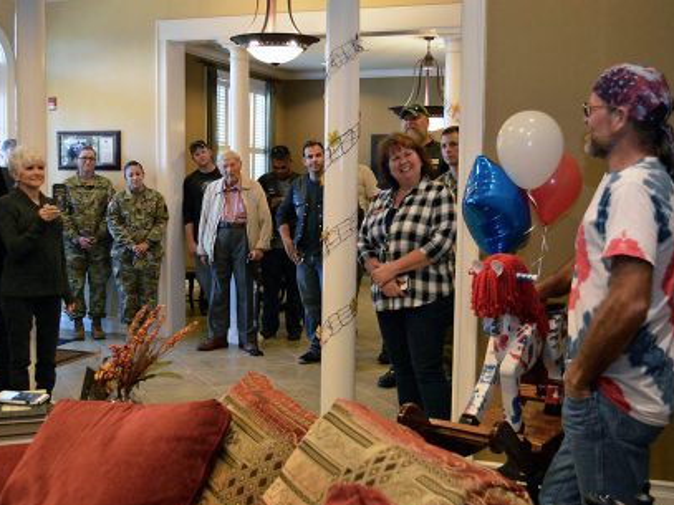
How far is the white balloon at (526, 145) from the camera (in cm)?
243.4
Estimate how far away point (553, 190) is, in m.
2.555
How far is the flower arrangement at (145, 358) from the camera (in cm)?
220.7
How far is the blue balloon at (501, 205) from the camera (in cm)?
251.0
